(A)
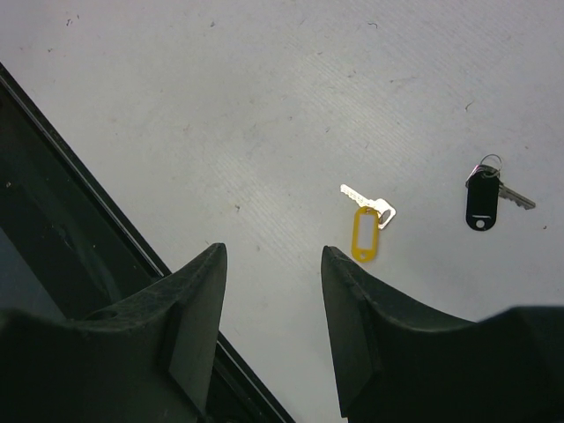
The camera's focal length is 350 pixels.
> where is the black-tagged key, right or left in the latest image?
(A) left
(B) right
B
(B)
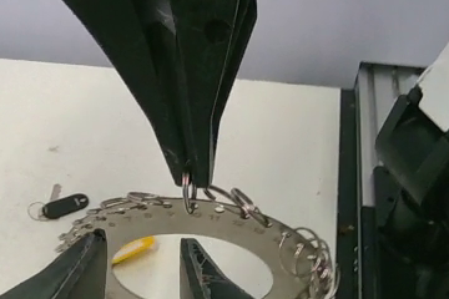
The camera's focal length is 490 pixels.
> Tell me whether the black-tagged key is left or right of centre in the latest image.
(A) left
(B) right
A
